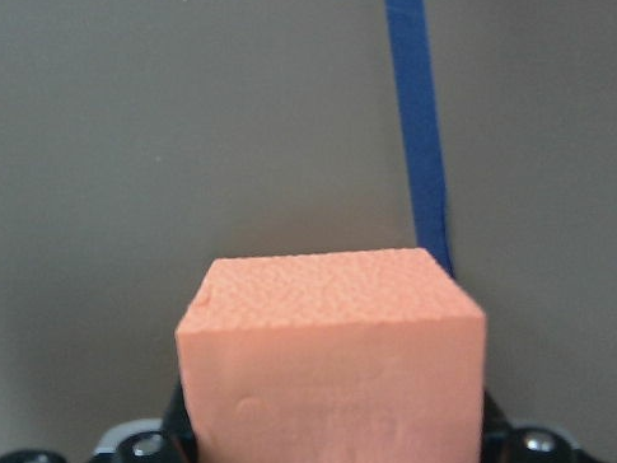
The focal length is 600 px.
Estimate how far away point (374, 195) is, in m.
0.167
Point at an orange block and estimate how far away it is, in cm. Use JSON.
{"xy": [332, 366], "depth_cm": 11.3}
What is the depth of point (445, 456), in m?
0.107
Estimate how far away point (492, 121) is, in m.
0.162
